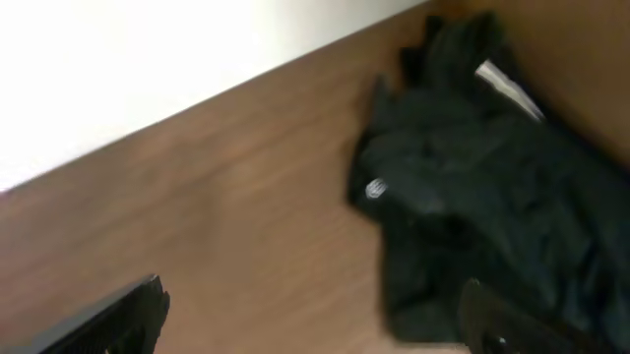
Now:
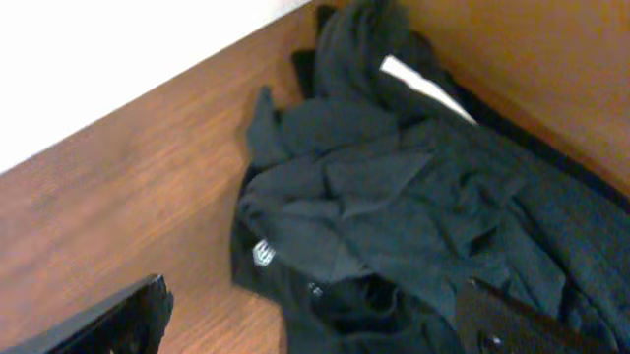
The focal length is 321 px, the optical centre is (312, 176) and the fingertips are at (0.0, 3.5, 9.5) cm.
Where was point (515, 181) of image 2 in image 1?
[565, 168]
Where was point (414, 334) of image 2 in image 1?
[476, 256]
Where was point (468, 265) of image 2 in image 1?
[520, 220]
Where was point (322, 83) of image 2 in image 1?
[429, 80]
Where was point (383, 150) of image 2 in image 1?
[469, 131]
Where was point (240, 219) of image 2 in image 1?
[359, 164]
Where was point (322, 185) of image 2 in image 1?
[424, 149]
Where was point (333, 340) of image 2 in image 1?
[419, 252]
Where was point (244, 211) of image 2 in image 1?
[368, 158]
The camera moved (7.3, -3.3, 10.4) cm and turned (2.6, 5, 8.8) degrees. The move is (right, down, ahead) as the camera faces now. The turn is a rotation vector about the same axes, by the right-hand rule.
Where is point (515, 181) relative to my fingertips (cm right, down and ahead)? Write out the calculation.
Same point in image 1: (565, 168)
Lens distortion: small
Corrected for the turn = (565, 168) rotated by (-2.6, -5, -8.8) degrees = (519, 148)
Shift in y = 148 − 181 = -33 px
Pixels from centre = 148 − 176 = -28 px
Depth = (focal length × move down − pixels from centre × move ahead) / shift = (321 × (-3.3) − (-28) × 10.4) / (-33) = (-1059.3 − (-291.2)) / (-33) = -768.1 / (-33) = 23.3 cm
Right of the camera ≈ 14.9 cm
Down from the camera ≈ 0.4 cm
Offset = (right, down, depth) − fingertips = (14.9, 0.4, 23.3) − (0.0, 3.5, 9.5) = (14.9, -3.1, 13.8) cm
If I closed now, would that point be between the fingertips? no
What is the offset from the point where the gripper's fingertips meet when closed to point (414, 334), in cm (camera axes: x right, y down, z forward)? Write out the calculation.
Same point in image 1: (476, 256)
Lens distortion: small
Corrected for the turn = (476, 256) rotated by (-2.6, -5, -8.8) degrees = (455, 245)
Shift in y = 245 − 334 = -89 px
Pixels from centre = 245 − 176 = 69 px
Depth = (focal length × move down − pixels from centre × move ahead) / shift = (321 × (-3.3) − 69 × 10.4) / (-89) = (-1059.3 − 717.6) / (-89) = -1776.9 / (-89) = 20.0 cm
Right of the camera ≈ 6.5 cm
Down from the camera ≈ 10.0 cm
Offset = (right, down, depth) − fingertips = (6.5, 10.0, 20.0) − (0.0, 3.5, 9.5) = (6.5, 6.5, 10.5) cm
If I closed now, would that point be between the fingertips? no
